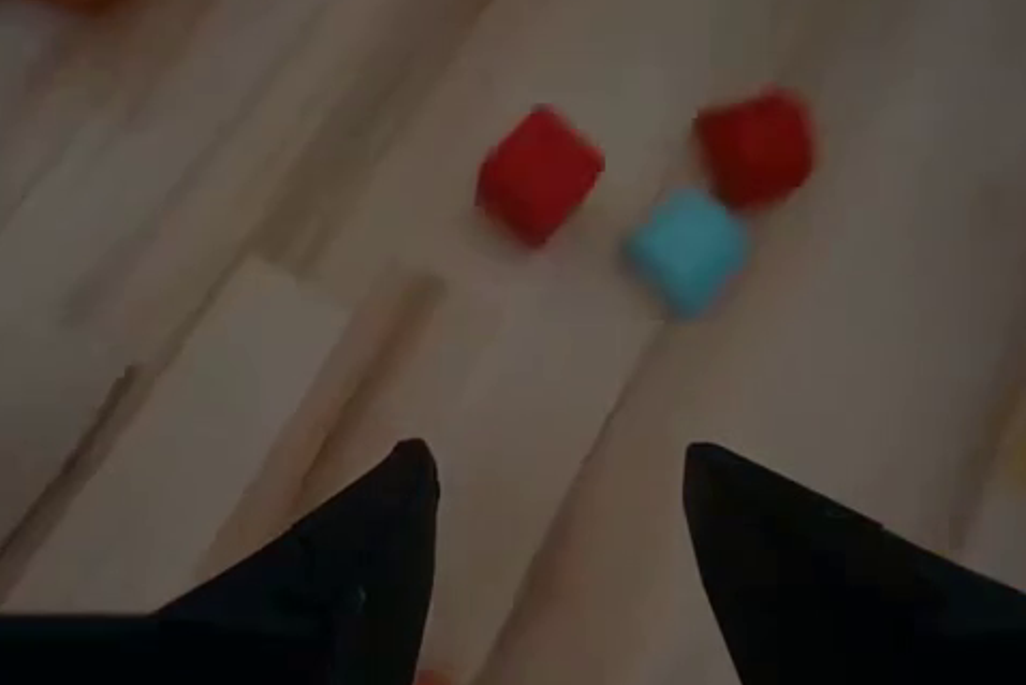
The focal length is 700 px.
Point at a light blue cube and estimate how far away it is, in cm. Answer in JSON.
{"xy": [685, 250], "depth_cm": 23.8}
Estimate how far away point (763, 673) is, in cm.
8.2
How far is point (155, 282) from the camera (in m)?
0.231
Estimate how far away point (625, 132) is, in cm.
26.3
